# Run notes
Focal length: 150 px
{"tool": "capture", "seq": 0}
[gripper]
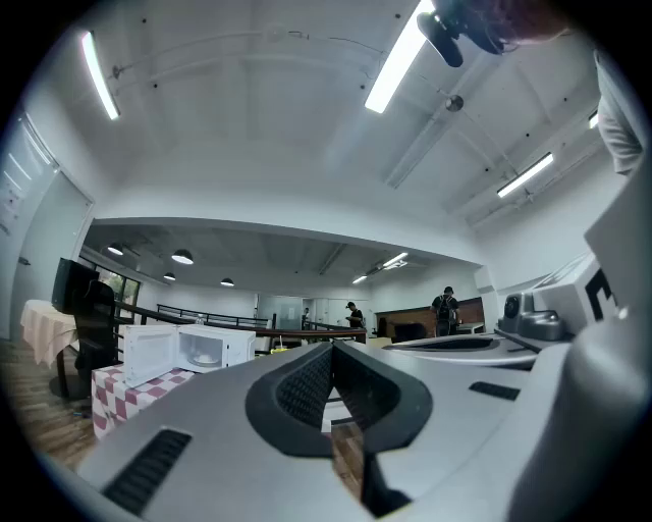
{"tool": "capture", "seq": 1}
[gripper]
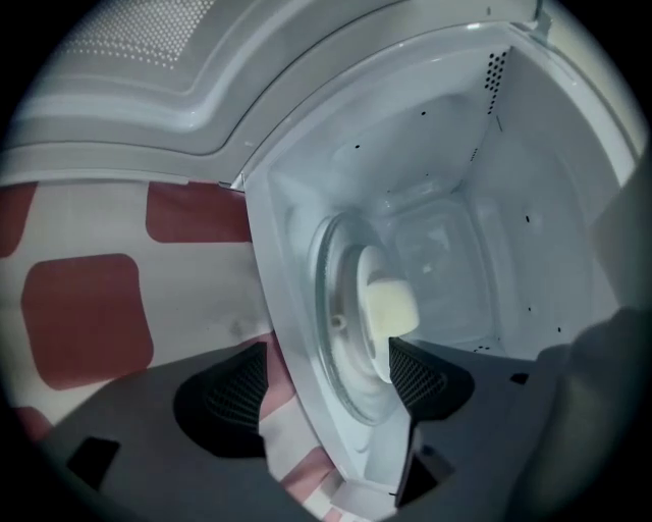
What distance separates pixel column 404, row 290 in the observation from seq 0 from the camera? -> 16.7 ft.
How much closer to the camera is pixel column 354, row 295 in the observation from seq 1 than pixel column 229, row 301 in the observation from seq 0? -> 15.9 ft.
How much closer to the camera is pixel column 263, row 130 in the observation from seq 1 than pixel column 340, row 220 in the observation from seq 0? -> 6.4 ft.
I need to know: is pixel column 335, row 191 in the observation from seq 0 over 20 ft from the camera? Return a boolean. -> False
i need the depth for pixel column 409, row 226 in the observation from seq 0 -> 7.7 ft.
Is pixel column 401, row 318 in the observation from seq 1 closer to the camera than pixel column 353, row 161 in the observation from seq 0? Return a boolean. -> True
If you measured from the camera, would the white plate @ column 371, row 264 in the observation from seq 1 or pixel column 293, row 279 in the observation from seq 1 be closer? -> Pixel column 293, row 279 in the observation from seq 1.
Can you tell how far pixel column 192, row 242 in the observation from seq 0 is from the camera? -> 12.4 ft.
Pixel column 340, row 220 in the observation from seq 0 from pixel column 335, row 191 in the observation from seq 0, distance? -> 1.6 ft.
